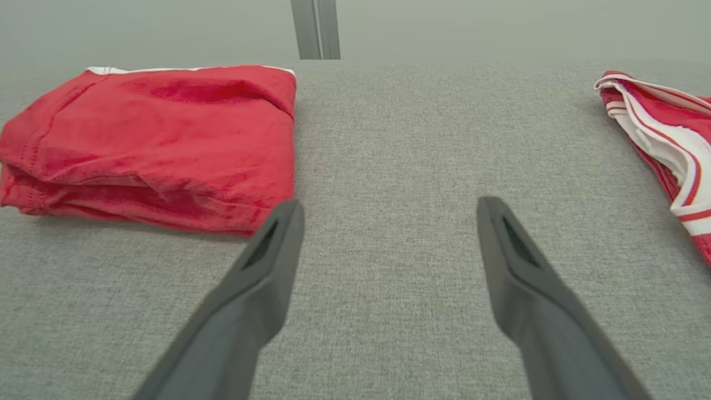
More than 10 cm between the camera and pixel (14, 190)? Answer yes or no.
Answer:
Yes.
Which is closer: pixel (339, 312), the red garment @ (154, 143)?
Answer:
Pixel (339, 312) is nearer the lens.
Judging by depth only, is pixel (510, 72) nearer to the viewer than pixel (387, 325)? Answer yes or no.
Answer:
No.
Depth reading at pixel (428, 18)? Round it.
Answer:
The camera is 71 cm from pixel (428, 18).
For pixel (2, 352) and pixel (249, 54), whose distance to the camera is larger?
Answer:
Pixel (249, 54), by depth.
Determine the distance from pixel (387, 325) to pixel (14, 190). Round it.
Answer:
Best guess: 21 cm.
